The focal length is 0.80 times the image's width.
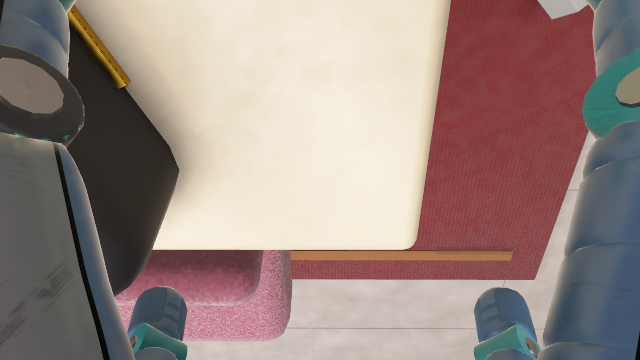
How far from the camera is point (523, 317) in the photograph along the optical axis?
0.470ft

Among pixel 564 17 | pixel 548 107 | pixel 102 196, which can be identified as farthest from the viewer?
pixel 548 107

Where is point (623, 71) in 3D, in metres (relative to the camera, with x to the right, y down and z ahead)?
(0.037, -0.013, 0.063)

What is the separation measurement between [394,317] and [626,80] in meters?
2.006

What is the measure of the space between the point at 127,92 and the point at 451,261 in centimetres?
147.1

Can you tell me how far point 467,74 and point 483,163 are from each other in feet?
0.986

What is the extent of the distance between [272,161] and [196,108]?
0.307 ft

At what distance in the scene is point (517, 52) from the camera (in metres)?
1.294

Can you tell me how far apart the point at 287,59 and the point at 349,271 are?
4.627 ft

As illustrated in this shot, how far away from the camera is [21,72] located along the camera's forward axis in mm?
61

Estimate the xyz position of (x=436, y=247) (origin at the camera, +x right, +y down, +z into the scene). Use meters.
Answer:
(0.391, 0.227, 1.721)

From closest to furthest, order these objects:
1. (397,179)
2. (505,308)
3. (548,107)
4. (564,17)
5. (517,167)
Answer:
(505,308) → (397,179) → (564,17) → (548,107) → (517,167)

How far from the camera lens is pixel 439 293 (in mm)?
1887

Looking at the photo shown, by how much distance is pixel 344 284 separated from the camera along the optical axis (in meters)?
1.864

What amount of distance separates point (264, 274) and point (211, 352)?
47.25 inches

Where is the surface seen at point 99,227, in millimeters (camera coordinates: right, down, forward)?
(-172, 37, 401)

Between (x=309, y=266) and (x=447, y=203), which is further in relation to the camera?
(x=309, y=266)

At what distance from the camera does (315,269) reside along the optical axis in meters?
1.795

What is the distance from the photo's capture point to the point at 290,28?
0.445 meters

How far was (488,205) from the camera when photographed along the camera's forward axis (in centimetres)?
160.4

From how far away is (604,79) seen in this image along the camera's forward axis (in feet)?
0.212

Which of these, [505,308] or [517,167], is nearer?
[505,308]
